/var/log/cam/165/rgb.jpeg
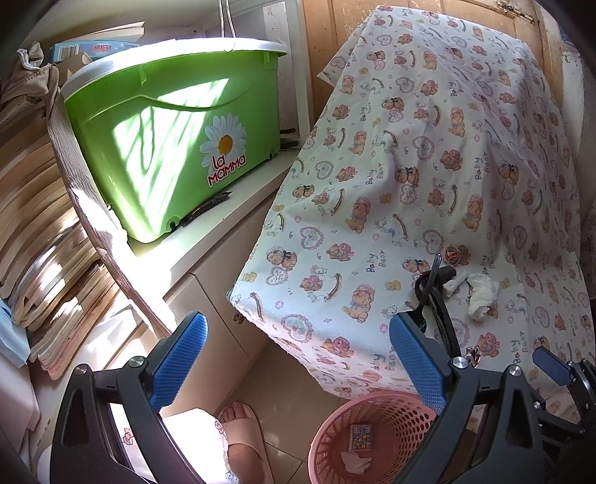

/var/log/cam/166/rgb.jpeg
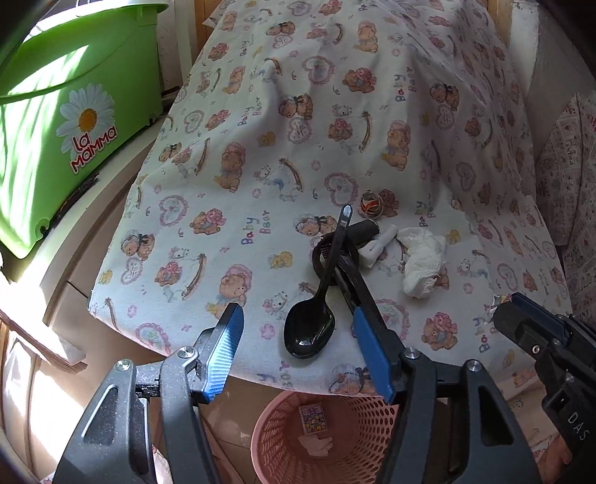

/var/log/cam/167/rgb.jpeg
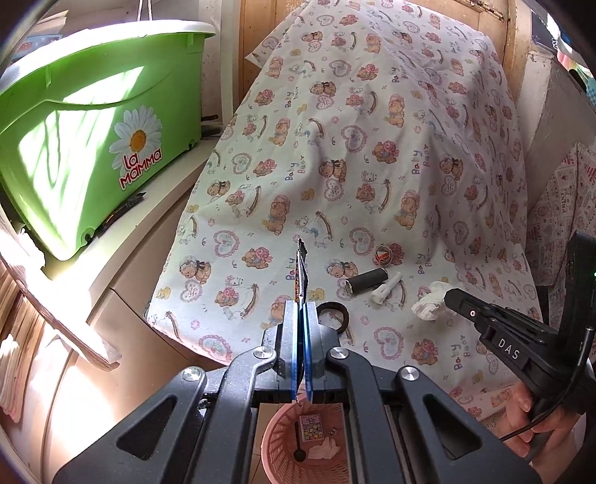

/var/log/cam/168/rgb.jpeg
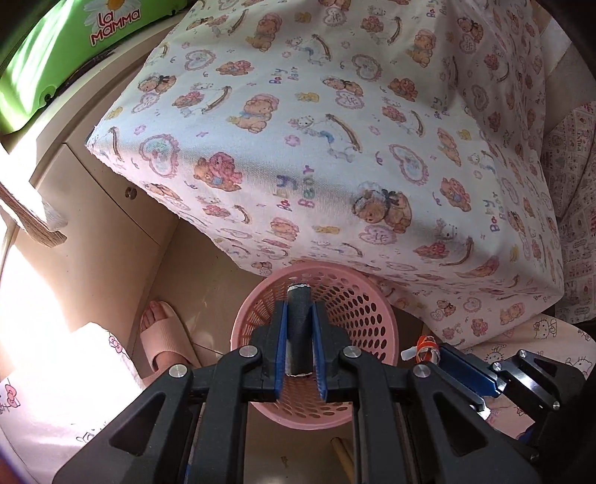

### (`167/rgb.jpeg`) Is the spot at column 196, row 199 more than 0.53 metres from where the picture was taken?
No.

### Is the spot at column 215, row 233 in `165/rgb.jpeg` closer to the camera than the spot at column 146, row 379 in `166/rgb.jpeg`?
No.

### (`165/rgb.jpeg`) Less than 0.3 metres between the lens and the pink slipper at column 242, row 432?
No.

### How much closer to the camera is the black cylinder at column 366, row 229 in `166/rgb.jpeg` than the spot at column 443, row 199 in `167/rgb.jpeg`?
0.077 metres.

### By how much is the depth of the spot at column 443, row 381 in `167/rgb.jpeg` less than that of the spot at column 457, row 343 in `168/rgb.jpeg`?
0.134 metres.

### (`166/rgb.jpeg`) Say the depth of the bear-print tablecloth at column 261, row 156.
0.213 metres.

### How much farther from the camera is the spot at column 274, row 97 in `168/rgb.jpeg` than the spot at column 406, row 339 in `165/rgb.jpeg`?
0.055 metres.

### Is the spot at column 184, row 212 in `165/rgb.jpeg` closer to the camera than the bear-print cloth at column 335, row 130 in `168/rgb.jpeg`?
No.

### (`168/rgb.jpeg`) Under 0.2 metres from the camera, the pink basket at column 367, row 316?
No.

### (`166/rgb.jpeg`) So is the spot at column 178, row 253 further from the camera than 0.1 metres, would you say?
Yes.

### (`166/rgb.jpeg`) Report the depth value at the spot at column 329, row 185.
0.214 metres.

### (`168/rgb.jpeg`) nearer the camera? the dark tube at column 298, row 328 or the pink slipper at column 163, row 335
The dark tube.

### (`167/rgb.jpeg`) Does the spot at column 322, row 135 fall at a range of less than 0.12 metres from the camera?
No.

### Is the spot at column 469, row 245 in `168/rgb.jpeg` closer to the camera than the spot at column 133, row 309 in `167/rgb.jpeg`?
Yes.

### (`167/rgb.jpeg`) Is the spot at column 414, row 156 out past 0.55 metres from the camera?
No.

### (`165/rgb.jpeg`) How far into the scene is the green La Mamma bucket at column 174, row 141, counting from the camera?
0.256 metres.

